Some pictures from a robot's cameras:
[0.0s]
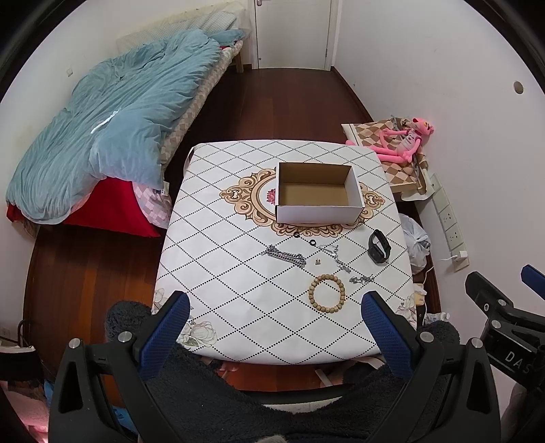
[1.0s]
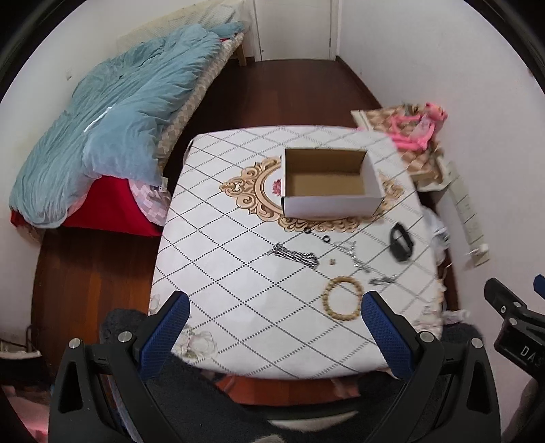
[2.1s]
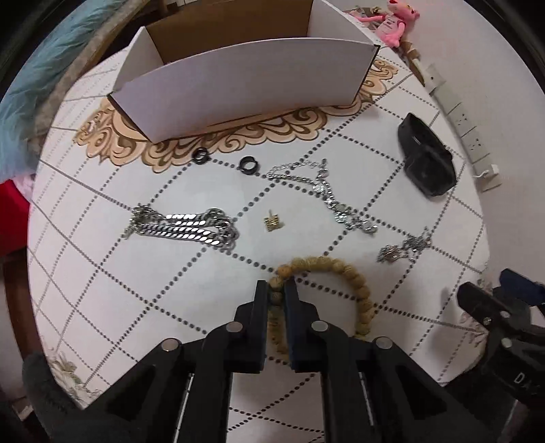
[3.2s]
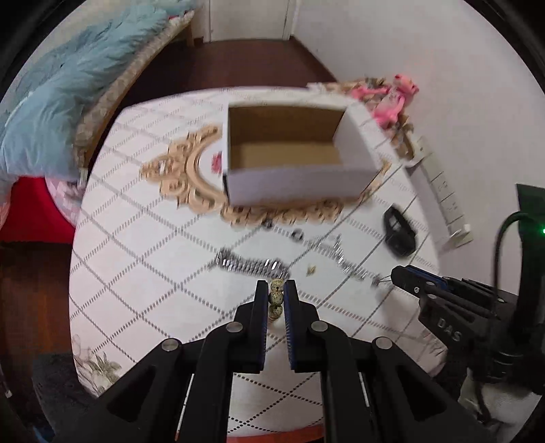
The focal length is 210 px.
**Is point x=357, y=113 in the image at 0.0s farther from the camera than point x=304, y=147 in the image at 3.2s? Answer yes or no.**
yes

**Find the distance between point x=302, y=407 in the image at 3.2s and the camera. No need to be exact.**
0.17 meters

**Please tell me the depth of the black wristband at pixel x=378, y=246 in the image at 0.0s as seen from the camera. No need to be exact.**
0.43 meters

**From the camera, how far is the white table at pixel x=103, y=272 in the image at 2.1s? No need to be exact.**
0.13 meters

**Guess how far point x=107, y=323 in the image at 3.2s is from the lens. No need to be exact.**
0.18 meters

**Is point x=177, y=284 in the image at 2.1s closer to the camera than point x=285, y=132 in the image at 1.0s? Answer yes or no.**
yes

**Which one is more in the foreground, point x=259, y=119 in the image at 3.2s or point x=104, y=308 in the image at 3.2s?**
point x=104, y=308 in the image at 3.2s

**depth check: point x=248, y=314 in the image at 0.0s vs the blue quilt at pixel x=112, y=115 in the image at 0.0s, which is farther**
the blue quilt at pixel x=112, y=115 in the image at 0.0s

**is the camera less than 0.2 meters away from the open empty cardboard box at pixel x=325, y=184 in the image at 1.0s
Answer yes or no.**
no

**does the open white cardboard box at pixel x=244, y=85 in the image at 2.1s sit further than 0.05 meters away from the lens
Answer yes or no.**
yes

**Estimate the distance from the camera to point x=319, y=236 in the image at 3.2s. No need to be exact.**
0.25 meters

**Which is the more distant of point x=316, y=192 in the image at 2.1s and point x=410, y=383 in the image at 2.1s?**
point x=316, y=192 in the image at 2.1s

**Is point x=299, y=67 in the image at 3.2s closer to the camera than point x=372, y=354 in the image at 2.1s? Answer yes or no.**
no

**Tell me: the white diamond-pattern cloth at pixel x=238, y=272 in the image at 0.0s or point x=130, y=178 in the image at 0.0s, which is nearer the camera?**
the white diamond-pattern cloth at pixel x=238, y=272 in the image at 0.0s

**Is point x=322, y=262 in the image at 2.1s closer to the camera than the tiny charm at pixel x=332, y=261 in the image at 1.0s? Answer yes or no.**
yes

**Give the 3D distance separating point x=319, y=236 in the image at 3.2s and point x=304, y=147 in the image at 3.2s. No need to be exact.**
0.14 meters

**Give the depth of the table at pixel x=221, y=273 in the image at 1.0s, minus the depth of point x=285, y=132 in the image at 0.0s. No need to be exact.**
-0.92 meters

